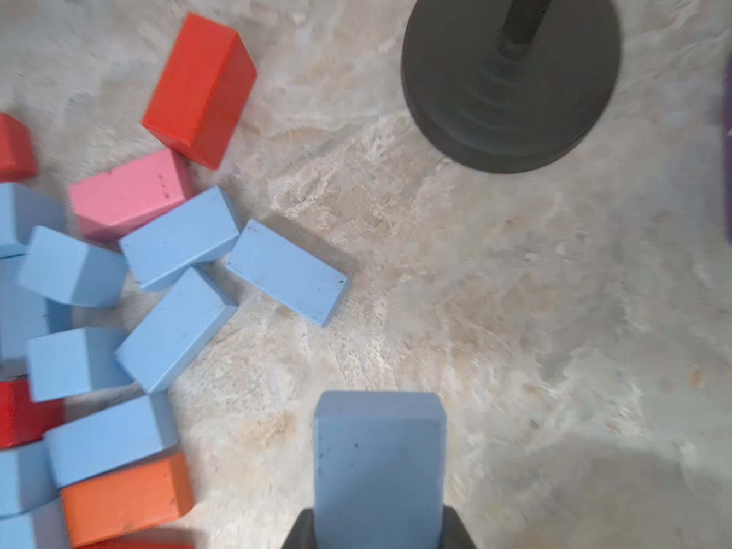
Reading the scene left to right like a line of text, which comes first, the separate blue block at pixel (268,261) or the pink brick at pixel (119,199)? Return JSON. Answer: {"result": "the pink brick"}
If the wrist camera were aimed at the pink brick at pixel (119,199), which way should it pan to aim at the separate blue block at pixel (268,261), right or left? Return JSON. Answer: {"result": "right"}
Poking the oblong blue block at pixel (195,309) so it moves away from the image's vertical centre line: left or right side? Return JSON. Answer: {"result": "right"}
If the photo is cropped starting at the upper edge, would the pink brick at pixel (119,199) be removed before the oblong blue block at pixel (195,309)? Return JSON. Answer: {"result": "yes"}
